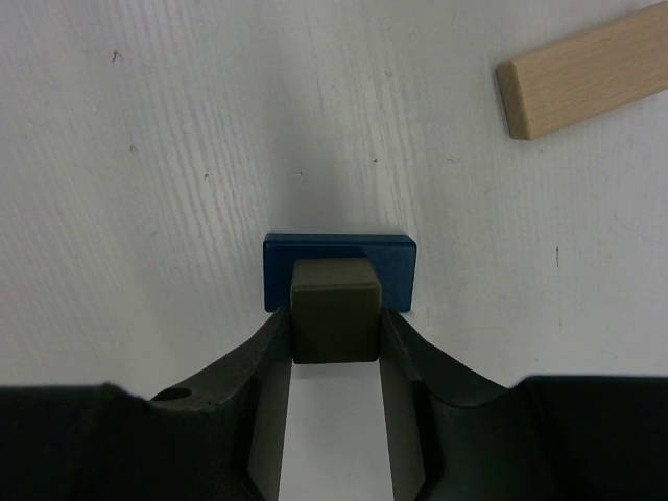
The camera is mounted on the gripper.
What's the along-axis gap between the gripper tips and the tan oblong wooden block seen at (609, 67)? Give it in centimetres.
Along the gripper's pointing direction, the tan oblong wooden block seen at (609, 67) lies ahead of the fingertips by 6.1 cm.

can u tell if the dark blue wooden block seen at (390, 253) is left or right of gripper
To grasp the dark blue wooden block seen at (390, 253), the jaws have to slide right.

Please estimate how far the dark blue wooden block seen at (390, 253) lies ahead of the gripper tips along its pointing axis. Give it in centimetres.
Measured along the approach axis, the fingertips are short of the dark blue wooden block seen at (390, 253) by 2.0 cm.

